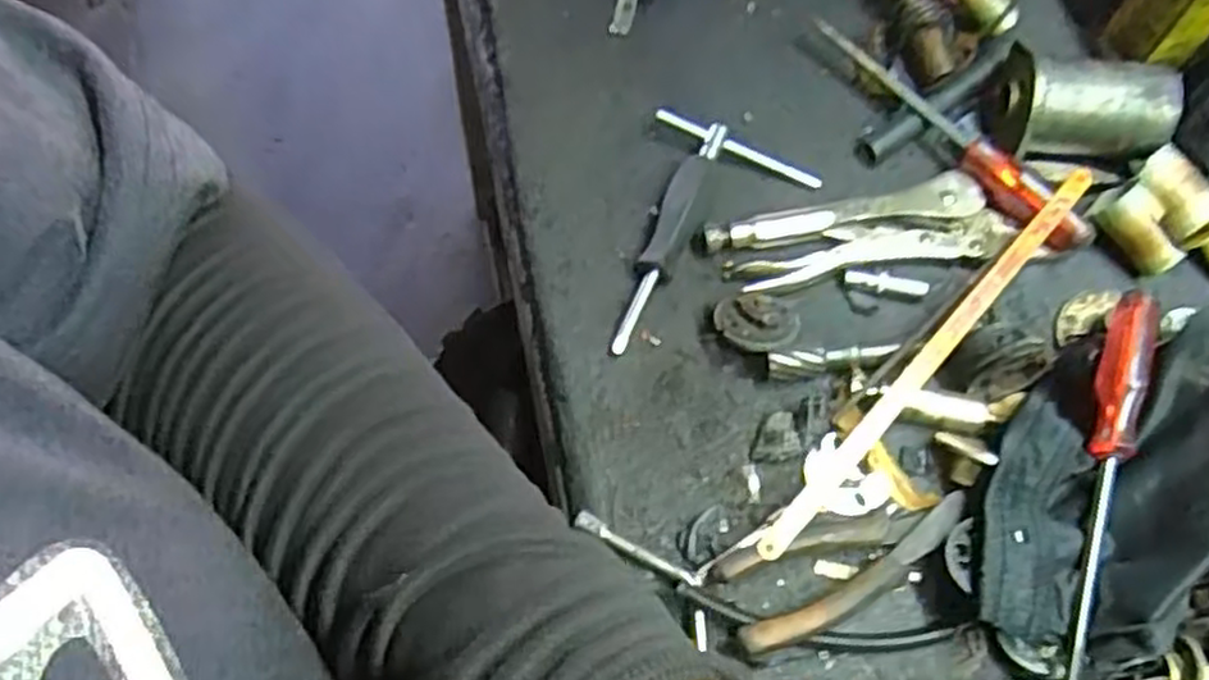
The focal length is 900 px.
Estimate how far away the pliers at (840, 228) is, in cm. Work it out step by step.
Opposite edges: (720, 257), (994, 210)
Actual size parallel to the image plane ≈ 17.1 cm
Size in pixels = sqrt((994 - 720)^2 + (257 - 210)^2) = 278 px
Distance = focal length * actual size / size in pixels = 900 * 17.1 / 278 = 55.4 cm
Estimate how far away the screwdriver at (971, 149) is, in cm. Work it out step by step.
Opposite edges: (813, 23), (1086, 242)
Actual size parallel to the image plane ≈ 22.1 cm
Size in pixels = sqrt((1086 - 813)^2 + (242 - 23)^2) = 350 px
Distance = focal length * actual size / size in pixels = 900 * 22.1 / 350 = 56.8 cm
